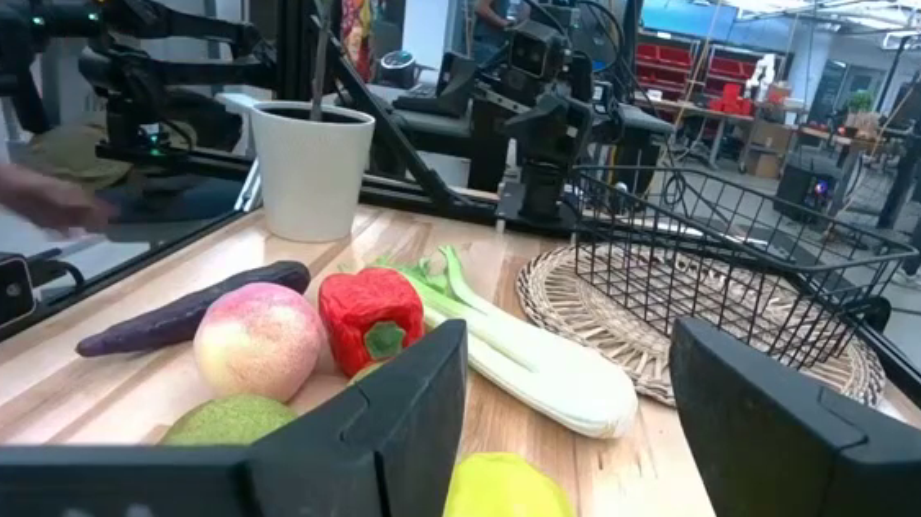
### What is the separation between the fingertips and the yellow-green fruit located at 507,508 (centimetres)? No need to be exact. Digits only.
14

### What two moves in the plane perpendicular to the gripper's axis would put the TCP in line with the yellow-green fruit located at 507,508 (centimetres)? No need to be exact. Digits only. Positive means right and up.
-2, -12

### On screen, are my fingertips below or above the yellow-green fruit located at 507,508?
above

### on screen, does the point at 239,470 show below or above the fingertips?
below

